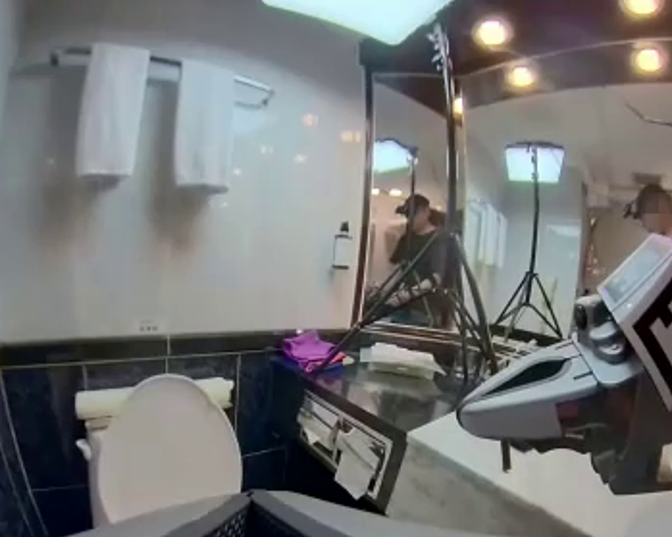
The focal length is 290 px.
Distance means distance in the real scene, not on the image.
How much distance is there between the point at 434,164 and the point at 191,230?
123.2cm

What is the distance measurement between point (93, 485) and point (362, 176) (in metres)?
1.314

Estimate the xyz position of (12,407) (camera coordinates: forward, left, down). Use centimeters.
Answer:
(38.1, 79.6, 30.4)

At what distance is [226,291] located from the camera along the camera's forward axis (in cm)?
80.9

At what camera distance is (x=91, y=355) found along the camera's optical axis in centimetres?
54.3

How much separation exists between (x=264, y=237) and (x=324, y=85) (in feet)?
2.048

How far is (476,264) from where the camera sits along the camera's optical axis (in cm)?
167.4

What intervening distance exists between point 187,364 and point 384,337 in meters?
0.725

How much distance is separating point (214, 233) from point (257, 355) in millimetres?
402

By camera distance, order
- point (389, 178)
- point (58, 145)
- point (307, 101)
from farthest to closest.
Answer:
point (389, 178), point (307, 101), point (58, 145)

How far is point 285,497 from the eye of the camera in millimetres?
80

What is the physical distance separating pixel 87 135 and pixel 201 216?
0.352m

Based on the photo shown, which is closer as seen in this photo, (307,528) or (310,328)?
(307,528)

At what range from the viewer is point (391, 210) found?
1.292m

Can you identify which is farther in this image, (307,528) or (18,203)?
(18,203)

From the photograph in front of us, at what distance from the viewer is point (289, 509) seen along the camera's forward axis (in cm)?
7.3

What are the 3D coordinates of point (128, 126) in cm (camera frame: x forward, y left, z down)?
(55.8, 44.1, -36.0)

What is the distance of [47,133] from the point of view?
48.7cm

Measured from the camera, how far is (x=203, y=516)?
0.202 ft

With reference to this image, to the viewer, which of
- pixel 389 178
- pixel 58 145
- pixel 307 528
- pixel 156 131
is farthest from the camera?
pixel 389 178

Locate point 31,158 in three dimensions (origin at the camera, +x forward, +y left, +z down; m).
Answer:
(0.464, 0.675, -0.324)

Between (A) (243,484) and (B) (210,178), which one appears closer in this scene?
(B) (210,178)

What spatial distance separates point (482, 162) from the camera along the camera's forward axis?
1.609m
